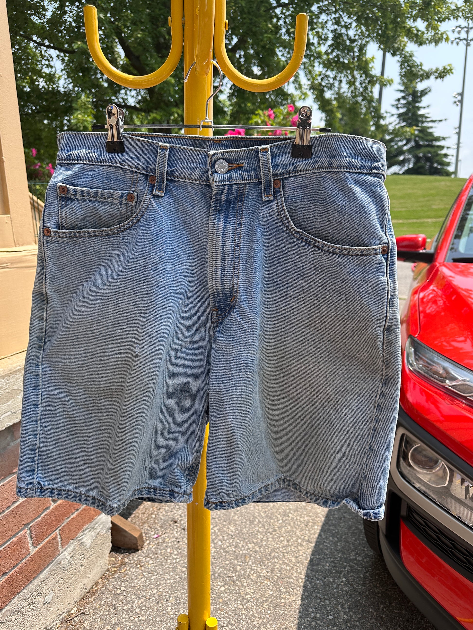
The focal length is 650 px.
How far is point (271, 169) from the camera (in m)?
0.815
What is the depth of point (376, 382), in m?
0.839
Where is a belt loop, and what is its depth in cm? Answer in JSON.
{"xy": [266, 173], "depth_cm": 81.3}
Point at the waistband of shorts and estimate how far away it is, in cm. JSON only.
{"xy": [226, 149], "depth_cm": 82.7}
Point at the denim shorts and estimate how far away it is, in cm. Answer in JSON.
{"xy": [213, 324], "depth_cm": 84.0}
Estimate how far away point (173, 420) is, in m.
0.863
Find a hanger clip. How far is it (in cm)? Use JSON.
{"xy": [302, 134], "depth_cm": 80.0}
